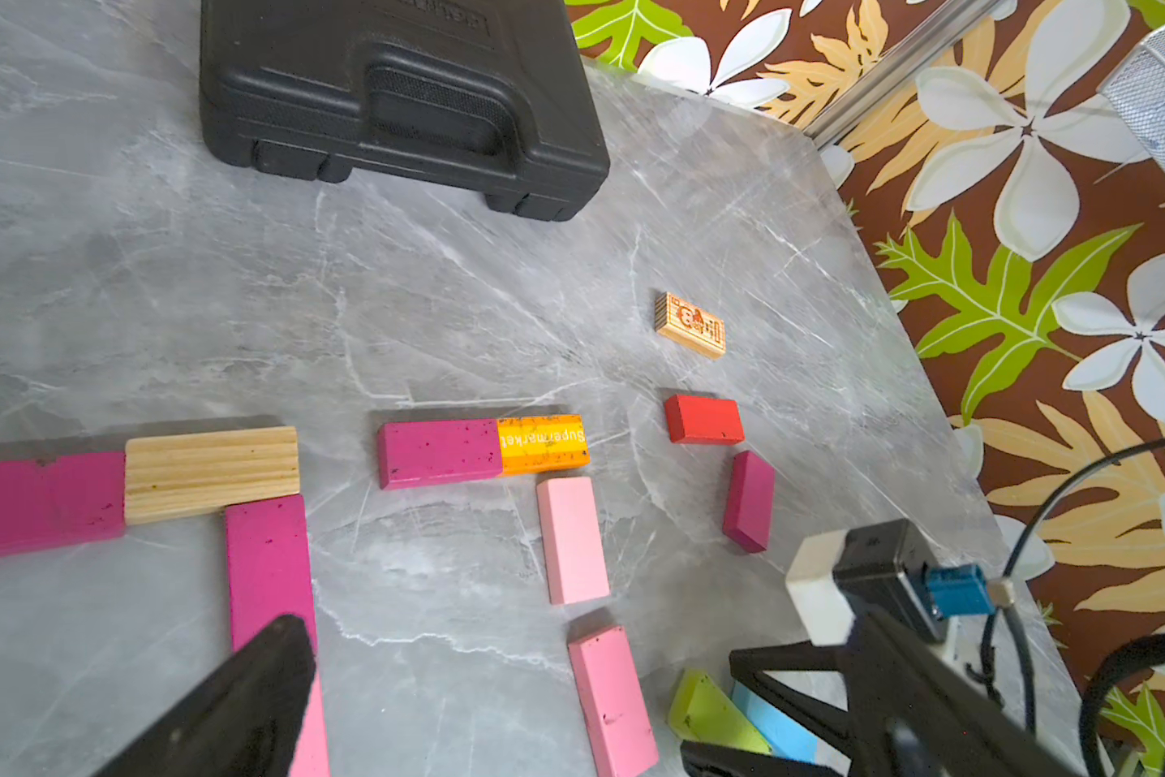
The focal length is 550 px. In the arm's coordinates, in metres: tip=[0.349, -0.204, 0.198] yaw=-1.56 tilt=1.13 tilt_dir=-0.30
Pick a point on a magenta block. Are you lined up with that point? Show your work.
Magenta block: at (436, 451)
Going straight down, the gripper lands at: (337, 682)
Gap right in the picture ≈ 0.024 m
Gap up in the picture ≈ 0.093 m
Picture right, in the arm's axes = (cos(yaw), sin(yaw)) = (cos(-1.56), sin(-1.56)) = (0.011, -1.000)
Picture up, in the arm's axes = (-sin(yaw), cos(yaw)) = (1.000, 0.011)
Move = gap right · picture right + gap up · picture up = 0.024 · (0.011, -1.000) + 0.093 · (1.000, 0.011) = (0.093, -0.023) m
Goal = tip + move = (0.349, -0.204) + (0.093, -0.023) = (0.442, -0.227) m
Length of the move = √(0.093² + (-0.023)²) = 0.096 m
Lined up (within 0.02 m)? 0.096 ≥ 0.02, so no
